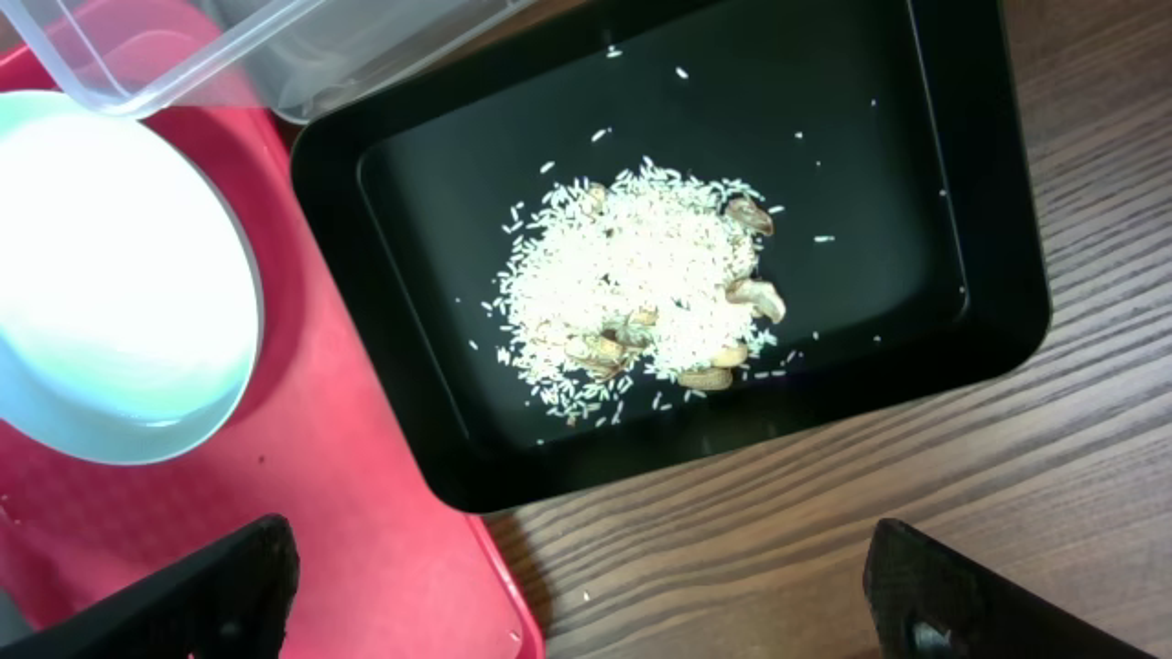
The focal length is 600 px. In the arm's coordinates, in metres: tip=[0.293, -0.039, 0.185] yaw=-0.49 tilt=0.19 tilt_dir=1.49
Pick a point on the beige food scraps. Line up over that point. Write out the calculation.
Beige food scraps: at (640, 291)
Going straight down, the gripper lands at: (614, 303)
Gap right in the image: about 0.012 m
Gap up in the image: about 0.005 m
Image right, in the arm's axes = (cos(yaw), sin(yaw)) = (cos(-0.49), sin(-0.49)) = (0.882, -0.471)
Image up, in the arm's axes = (-sin(yaw), cos(yaw)) = (0.471, 0.882)
Move = gap right * image right + gap up * image up = 0.012 * (0.882, -0.471) + 0.005 * (0.471, 0.882) = (0.013, -0.001) m
New position = tip + move = (0.293, -0.039) + (0.013, -0.001) = (0.306, -0.040) m
Length of the move = sqrt(0.013^2 + (-0.001)^2) = 0.013 m
Lined up before moving (within 0.02 m)? 0.013 < 0.02, so yes
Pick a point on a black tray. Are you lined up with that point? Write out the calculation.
Black tray: at (916, 218)
Going straight down, the gripper lands at: (614, 303)
Gap right in the image: about 0.132 m
Gap up in the image: about 0.040 m
Image right, in the arm's axes = (cos(yaw), sin(yaw)) = (cos(-0.49), sin(-0.49)) = (0.882, -0.471)
Image up, in the arm's axes = (-sin(yaw), cos(yaw)) = (0.471, 0.882)
Move = gap right * image right + gap up * image up = 0.132 * (0.882, -0.471) + 0.040 * (0.471, 0.882) = (0.135, -0.027) m
New position = tip + move = (0.293, -0.039) + (0.135, -0.027) = (0.428, -0.066) m
Length of the move = sqrt(0.135^2 + (-0.027)^2) = 0.138 m
Lined up (within 0.02 m)? 0.138 >= 0.02, so no
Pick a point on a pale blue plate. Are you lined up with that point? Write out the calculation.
Pale blue plate: at (110, 291)
Going straight down, the gripper lands at: (614, 303)
Gap right in the image: about -0.259 m
Gap up in the image: about 0.000 m
Image right, in the arm's axes = (cos(yaw), sin(yaw)) = (cos(-0.49), sin(-0.49)) = (0.882, -0.471)
Image up, in the arm's axes = (-sin(yaw), cos(yaw)) = (0.471, 0.882)
Move = gap right * image right + gap up * image up = -0.259 * (0.882, -0.471) + 0.000 * (0.471, 0.882) = (-0.228, 0.122) m
New position = tip + move = (0.293, -0.039) + (-0.228, 0.122) = (0.065, 0.083) m
Length of the move = sqrt((-0.228)^2 + 0.122^2) = 0.259 m
Lined up (within 0.02 m)? 0.259 >= 0.02, so no
